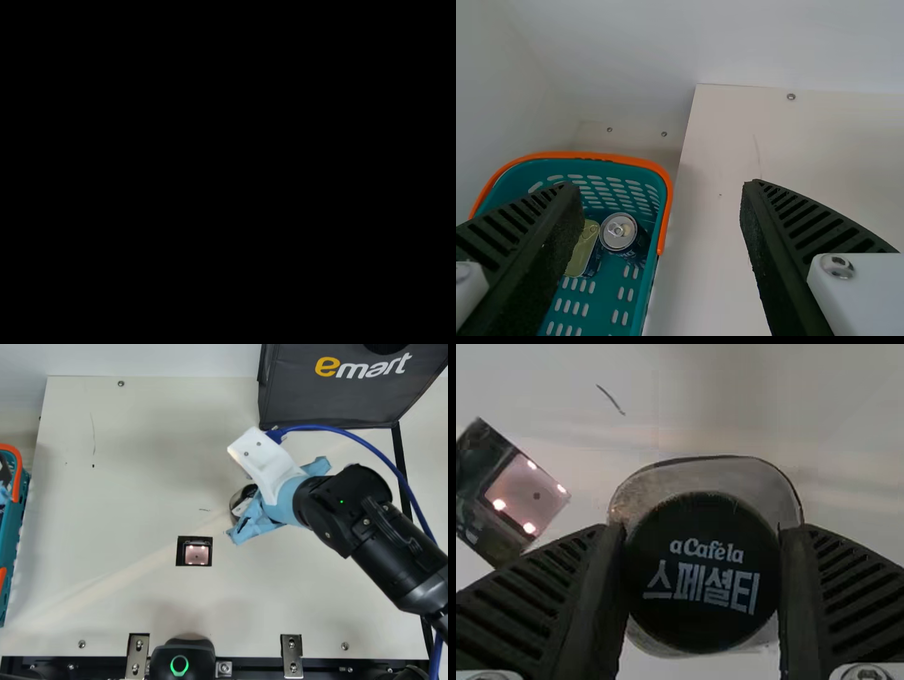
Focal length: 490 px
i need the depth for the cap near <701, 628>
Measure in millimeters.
111 mm
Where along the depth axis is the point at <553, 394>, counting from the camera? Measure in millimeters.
284 mm
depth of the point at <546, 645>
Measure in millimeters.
82 mm
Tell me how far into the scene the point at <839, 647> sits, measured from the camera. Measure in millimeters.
75 mm
